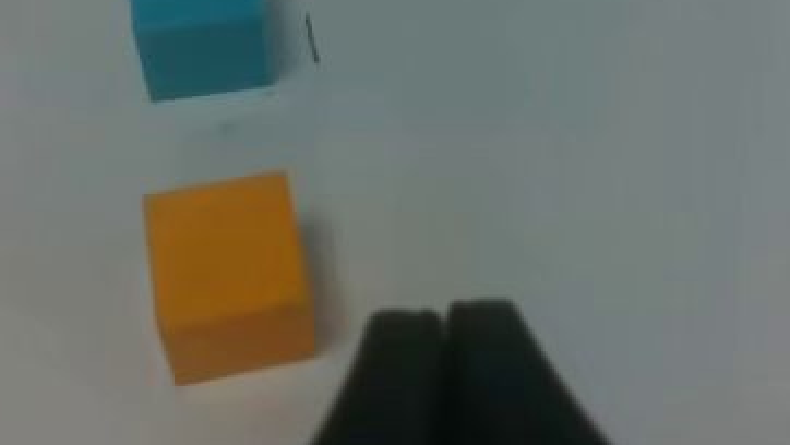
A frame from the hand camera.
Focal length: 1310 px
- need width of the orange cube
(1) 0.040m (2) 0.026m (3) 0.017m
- (1)
